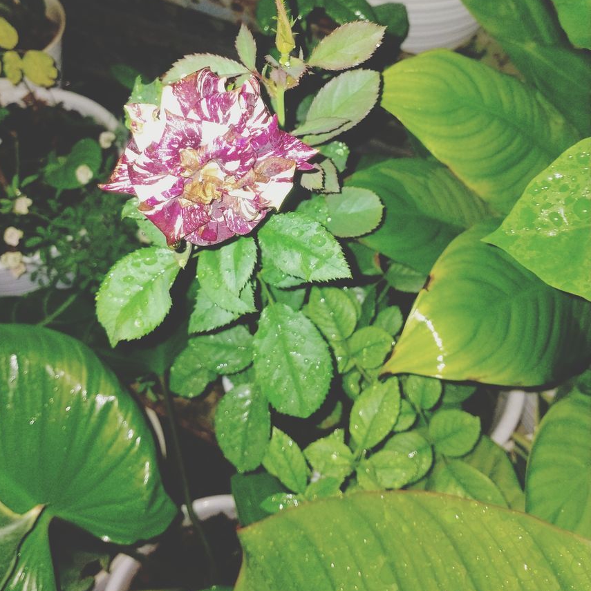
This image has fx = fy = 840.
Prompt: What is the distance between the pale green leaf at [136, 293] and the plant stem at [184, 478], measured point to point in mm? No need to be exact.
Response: 168 mm

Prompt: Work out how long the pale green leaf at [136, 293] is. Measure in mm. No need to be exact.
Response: 42 mm

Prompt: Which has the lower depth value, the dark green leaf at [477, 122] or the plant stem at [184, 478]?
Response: the dark green leaf

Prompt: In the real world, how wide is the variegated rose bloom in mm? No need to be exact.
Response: 71 mm

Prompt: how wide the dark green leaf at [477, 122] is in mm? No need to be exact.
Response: 52 mm

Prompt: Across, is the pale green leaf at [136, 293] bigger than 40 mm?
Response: no

